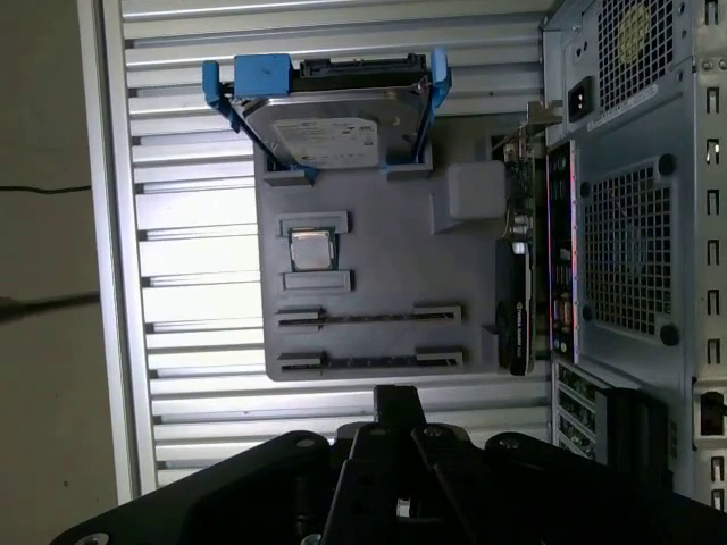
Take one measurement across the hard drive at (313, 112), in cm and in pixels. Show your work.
Real span ≈ 11.0 cm
Endpoints: (223, 115), (434, 110)
Span in the image = √((434 - 223)² + (115 - 110)²) = 211 px
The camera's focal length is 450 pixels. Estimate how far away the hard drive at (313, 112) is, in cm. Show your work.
Depth = focal length × real span / span in the image = 450 × 11.0 / 211 = 23.5 cm
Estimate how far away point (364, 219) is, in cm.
36.1
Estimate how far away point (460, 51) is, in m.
0.361
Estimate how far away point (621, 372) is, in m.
0.259
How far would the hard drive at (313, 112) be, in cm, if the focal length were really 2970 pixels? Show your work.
Depth = focal length × real span / span in the image = 2970 × 11.0 / 211 = 154.8 cm
